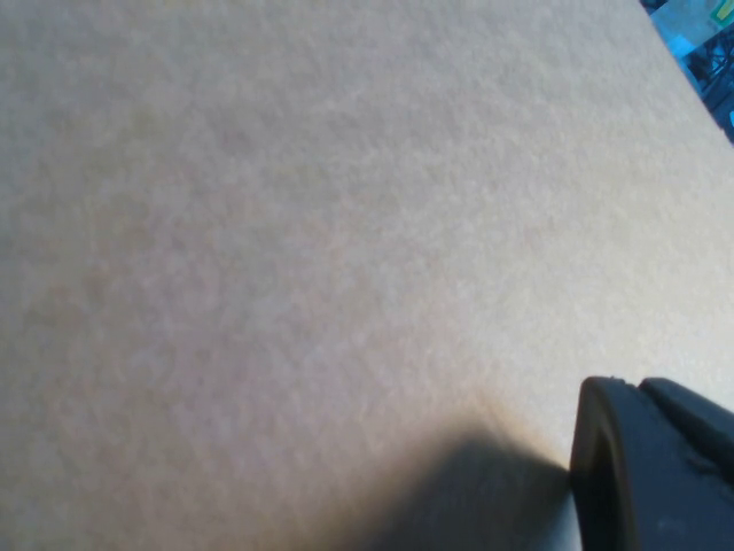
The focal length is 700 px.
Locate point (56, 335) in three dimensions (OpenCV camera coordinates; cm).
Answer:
(-3.6, 0.6, 8.0)

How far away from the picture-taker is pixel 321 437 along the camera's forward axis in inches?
3.76

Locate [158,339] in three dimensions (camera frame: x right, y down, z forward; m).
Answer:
(-0.026, 0.007, 0.087)

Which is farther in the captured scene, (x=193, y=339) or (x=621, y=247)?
(x=621, y=247)

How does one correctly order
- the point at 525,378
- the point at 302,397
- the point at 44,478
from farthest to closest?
the point at 525,378 > the point at 302,397 > the point at 44,478

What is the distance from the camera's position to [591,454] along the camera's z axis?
0.353 ft

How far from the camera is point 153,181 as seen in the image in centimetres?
9.7

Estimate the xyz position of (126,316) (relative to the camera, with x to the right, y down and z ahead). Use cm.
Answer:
(-3.0, 0.4, 8.6)

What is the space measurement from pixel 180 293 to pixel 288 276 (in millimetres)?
18

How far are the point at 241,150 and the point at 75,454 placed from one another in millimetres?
53

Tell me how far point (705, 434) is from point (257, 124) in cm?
8.1

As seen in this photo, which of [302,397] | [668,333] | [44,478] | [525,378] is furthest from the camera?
[668,333]

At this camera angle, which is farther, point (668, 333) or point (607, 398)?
point (668, 333)

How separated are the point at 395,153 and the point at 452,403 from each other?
49mm

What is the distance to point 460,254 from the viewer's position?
132 millimetres

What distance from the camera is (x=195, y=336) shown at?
0.091 m

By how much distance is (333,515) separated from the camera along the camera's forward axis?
9.2 cm

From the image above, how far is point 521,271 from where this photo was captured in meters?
0.142

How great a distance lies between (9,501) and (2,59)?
2.22 inches

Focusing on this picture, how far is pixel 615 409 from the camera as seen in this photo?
103mm

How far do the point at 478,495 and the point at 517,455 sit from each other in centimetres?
1.3

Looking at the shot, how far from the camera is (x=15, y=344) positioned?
3.04 inches

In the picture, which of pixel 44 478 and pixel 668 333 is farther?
pixel 668 333
